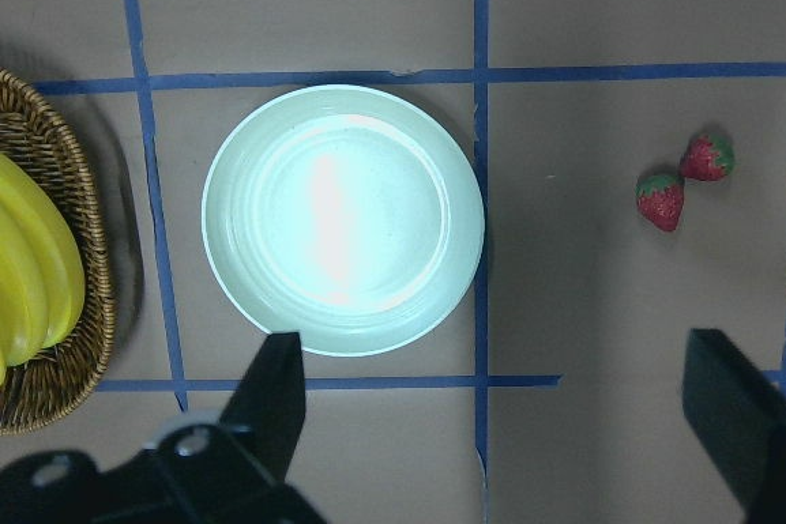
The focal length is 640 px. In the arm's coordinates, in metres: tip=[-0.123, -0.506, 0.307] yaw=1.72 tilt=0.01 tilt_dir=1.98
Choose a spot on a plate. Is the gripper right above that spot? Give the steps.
Plate: pixel (343, 211)
Where the gripper would land: (467, 167)
Gap right in the image ≈ -0.090 m
Gap up in the image ≈ -0.034 m
Image right, in the arm's axes = (cos(yaw), sin(yaw)) = (cos(1.72), sin(1.72)) = (-0.149, 0.989)
Image up, in the arm's axes = (-sin(yaw), cos(yaw)) = (-0.989, -0.149)
Move = gap right · image right + gap up · image up = -0.090 · (-0.149, 0.989) + (-0.034) · (-0.989, -0.149) = (0.047, -0.084) m
Target = tip + move = (-0.123, -0.506) + (0.047, -0.084) = (-0.076, -0.590) m
Length of the move = √(0.047² + (-0.084)²) = 0.096 m
Lined up (within 0.02 m)? 0.096 ≥ 0.02, so no
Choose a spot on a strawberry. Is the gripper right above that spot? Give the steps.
Strawberry: pixel (658, 193)
Where the gripper would land: (467, 167)
Gap right in the image ≈ 0.131 m
Gap up in the image ≈ -0.021 m
Image right, in the arm's axes = (cos(yaw), sin(yaw)) = (cos(1.72), sin(1.72)) = (-0.149, 0.989)
Image up, in the arm's axes = (-sin(yaw), cos(yaw)) = (-0.989, -0.149)
Move = gap right · image right + gap up · image up = 0.131 · (-0.149, 0.989) + (-0.021) · (-0.989, -0.149) = (0.001, 0.133) m
Target = tip + move = (-0.123, -0.506) + (0.001, 0.133) = (-0.122, -0.373) m
Length of the move = √(0.001² + 0.133²) = 0.133 m
Lined up (within 0.02 m)? 0.133 ≥ 0.02, so no
